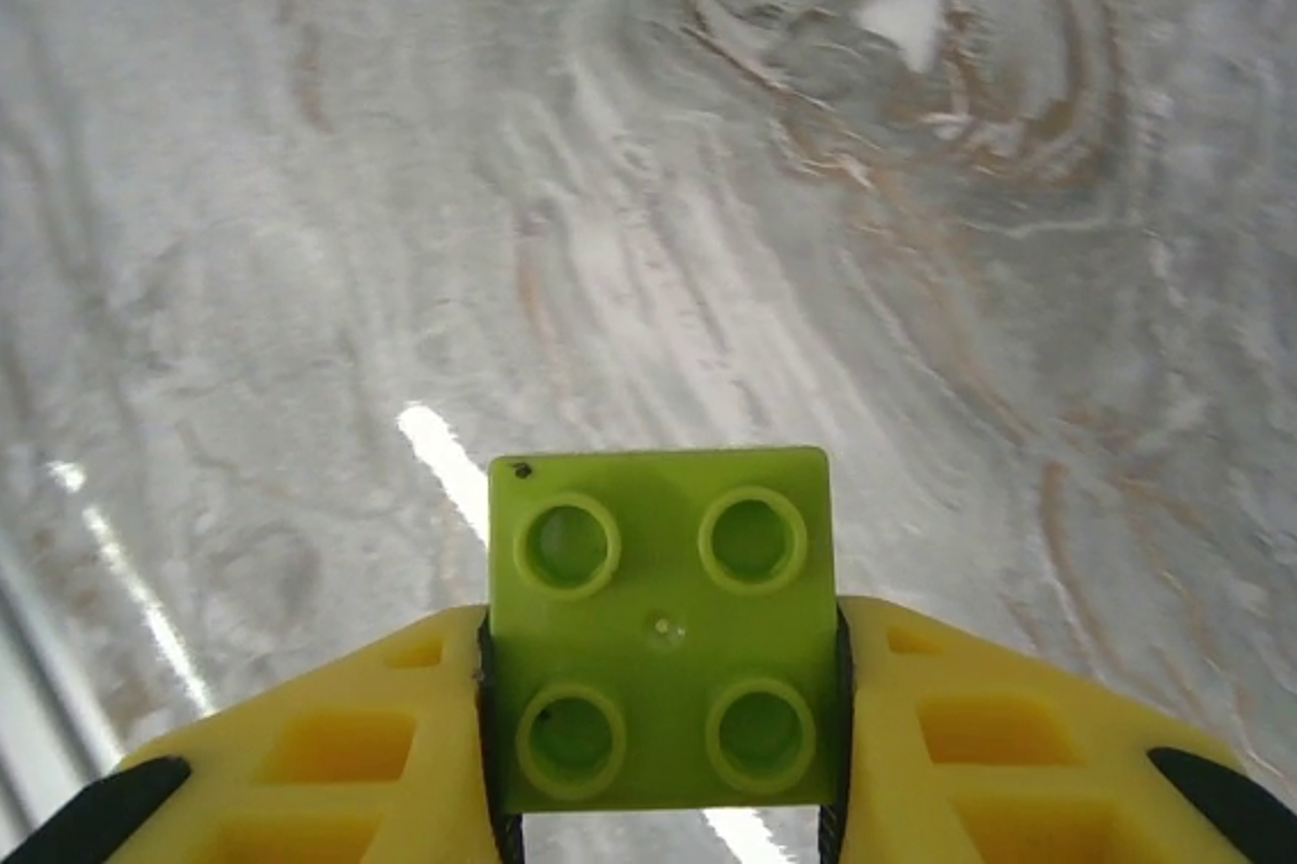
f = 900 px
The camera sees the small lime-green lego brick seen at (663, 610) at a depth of 3.1 inches.
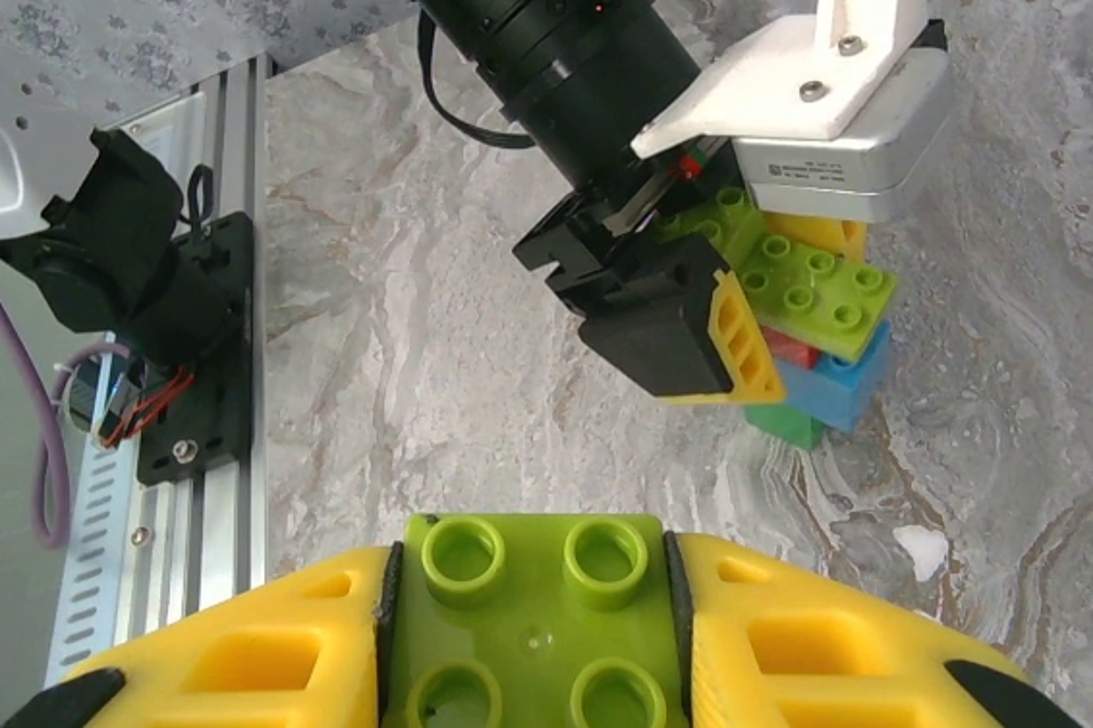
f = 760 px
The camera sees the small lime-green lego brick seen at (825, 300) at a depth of 9.7 inches.
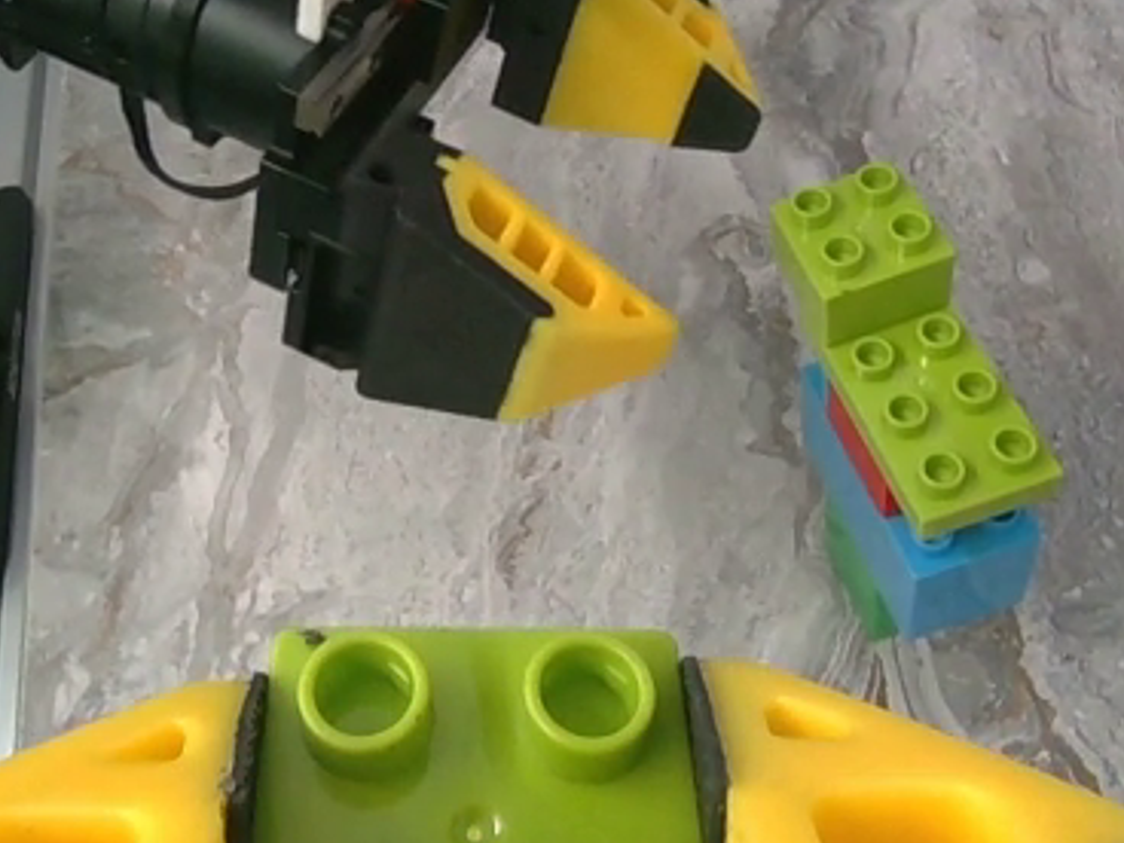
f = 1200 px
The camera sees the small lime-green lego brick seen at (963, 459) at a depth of 9.9 inches.
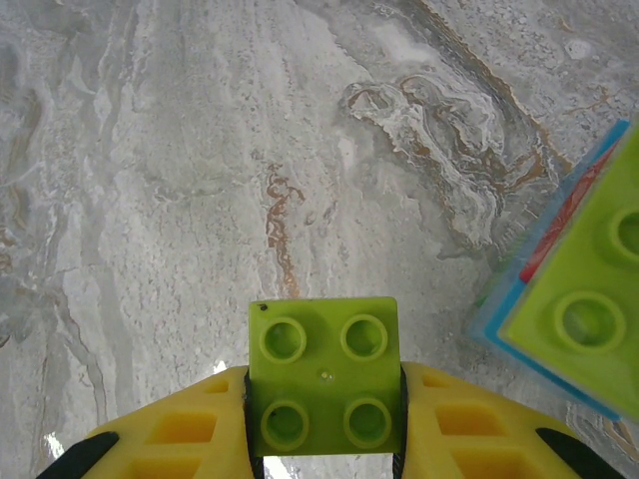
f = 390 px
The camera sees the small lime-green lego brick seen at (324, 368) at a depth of 3.1 inches.
